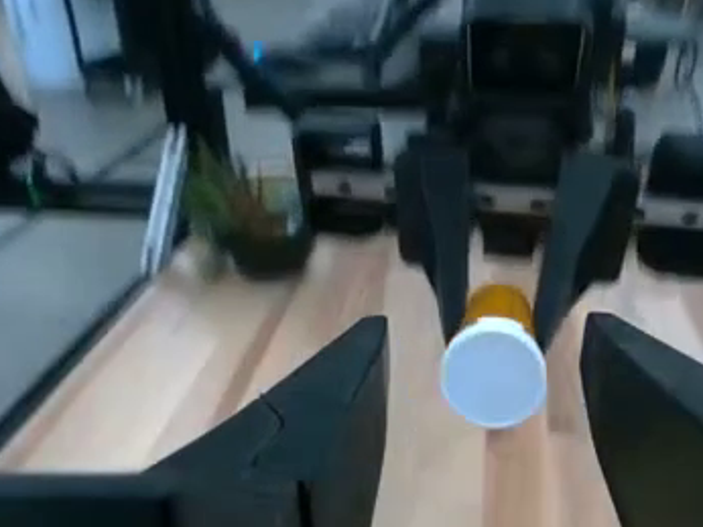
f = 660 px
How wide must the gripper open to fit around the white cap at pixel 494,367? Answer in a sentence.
Measured across, the white cap at pixel 494,367 comes to 25 millimeters.
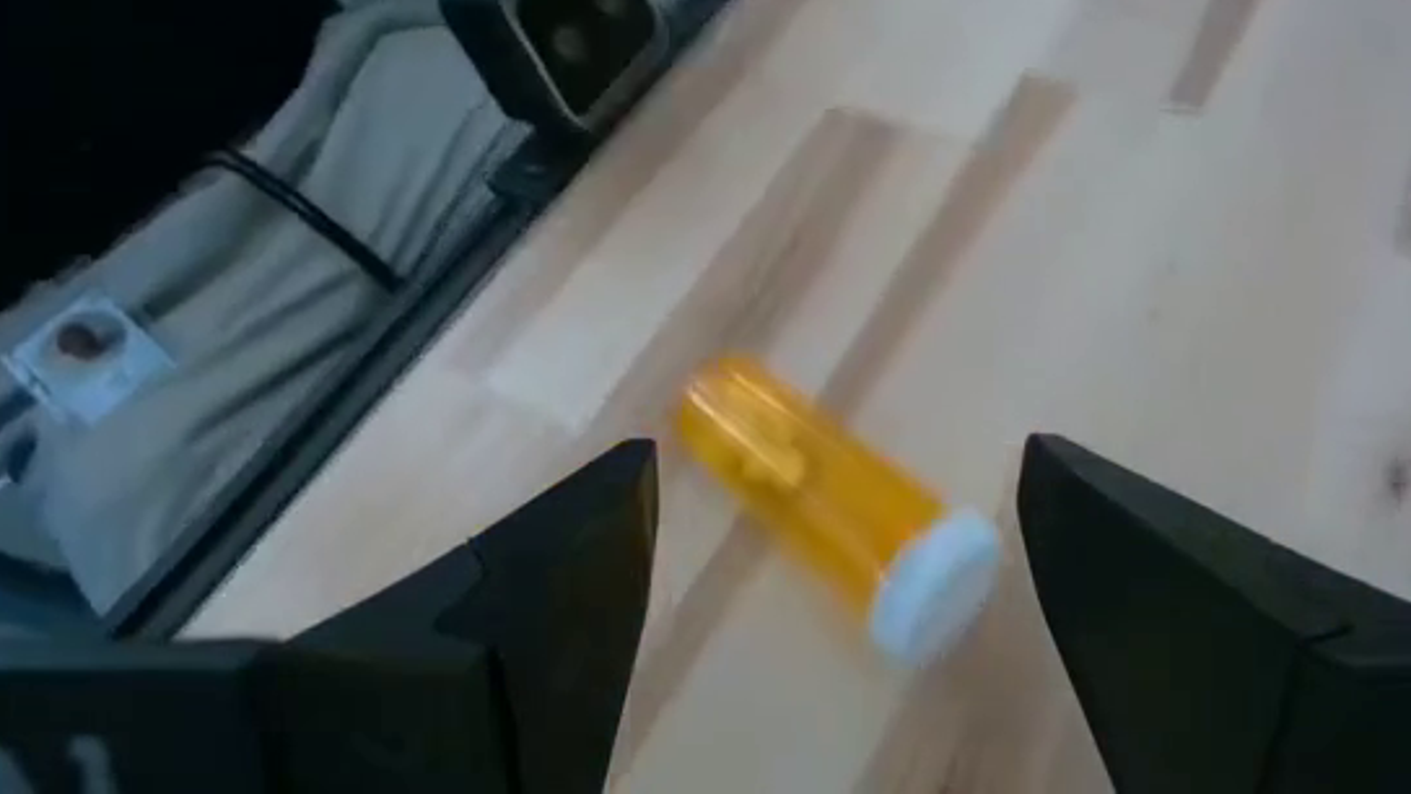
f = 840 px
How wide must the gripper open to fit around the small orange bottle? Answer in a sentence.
Measured across, the small orange bottle comes to 23 millimeters.
